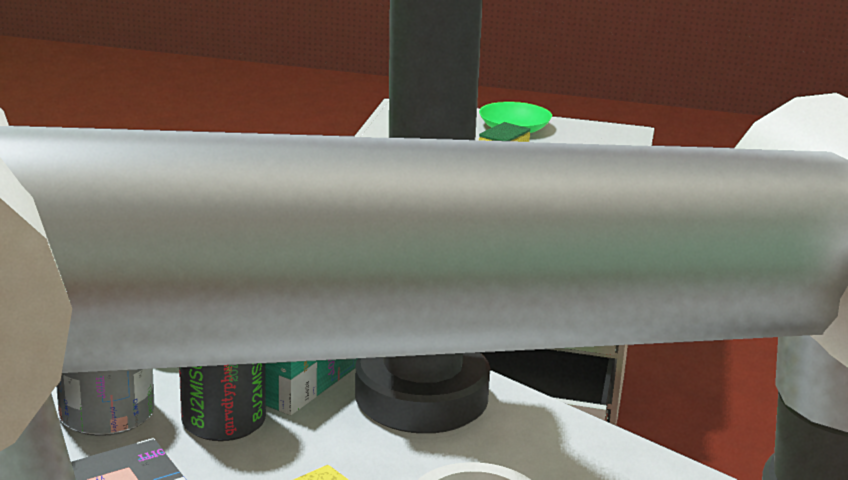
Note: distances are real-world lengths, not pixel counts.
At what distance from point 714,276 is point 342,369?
2.171 ft

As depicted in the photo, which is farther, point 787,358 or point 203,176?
point 787,358

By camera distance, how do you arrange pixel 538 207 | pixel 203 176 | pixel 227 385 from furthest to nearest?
pixel 227 385 → pixel 538 207 → pixel 203 176

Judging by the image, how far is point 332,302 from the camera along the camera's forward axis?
1.301ft

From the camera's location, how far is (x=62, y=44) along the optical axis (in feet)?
15.282

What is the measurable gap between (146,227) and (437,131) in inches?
22.30

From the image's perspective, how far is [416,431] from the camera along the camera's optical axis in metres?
1.017

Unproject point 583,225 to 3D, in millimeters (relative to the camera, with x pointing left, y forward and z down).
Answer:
(-53, 433, -5)

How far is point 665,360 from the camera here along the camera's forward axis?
8.977 ft

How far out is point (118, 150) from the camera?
379 millimetres

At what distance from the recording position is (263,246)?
0.383 m

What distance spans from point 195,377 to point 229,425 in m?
0.047

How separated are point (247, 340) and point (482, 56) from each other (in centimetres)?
404.2

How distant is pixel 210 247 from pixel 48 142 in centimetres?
5.5

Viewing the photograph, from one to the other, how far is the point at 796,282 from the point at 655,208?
0.068 meters

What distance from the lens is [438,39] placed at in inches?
34.88

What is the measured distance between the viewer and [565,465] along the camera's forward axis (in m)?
0.990

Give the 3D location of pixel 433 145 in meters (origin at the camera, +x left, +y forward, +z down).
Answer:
(-0.003, 0.435, -0.032)

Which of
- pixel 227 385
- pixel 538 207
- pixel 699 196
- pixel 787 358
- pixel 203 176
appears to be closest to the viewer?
pixel 203 176

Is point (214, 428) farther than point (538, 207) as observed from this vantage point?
Yes

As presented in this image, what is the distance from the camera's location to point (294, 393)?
1033 millimetres

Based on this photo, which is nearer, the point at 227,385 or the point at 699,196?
the point at 699,196

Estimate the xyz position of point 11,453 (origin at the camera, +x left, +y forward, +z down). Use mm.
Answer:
(120, 379, 62)
